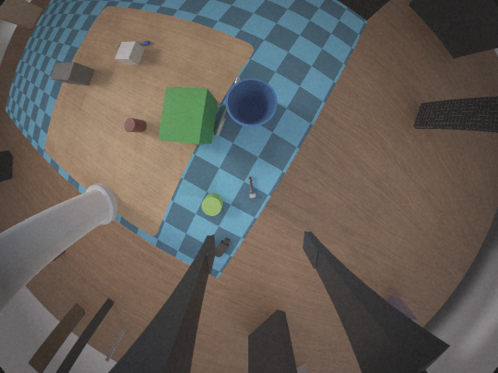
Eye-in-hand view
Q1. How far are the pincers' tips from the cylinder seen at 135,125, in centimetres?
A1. Distance from the fingertips to the cylinder seen at 135,125: 27.3 centimetres.

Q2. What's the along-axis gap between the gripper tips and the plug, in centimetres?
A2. The plug lies ahead of the gripper tips, along the gripper axis, by 19.7 centimetres.

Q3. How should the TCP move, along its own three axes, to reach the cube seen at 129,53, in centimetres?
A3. Getting the fingertips onto the cube seen at 129,53 requires moving 21.4 centimetres left, 24.5 centimetres up and 17.1 centimetres forward.

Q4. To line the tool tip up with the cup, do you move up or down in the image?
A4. From the wrist cam's viewpoint, getting the tool on the cup means going up.

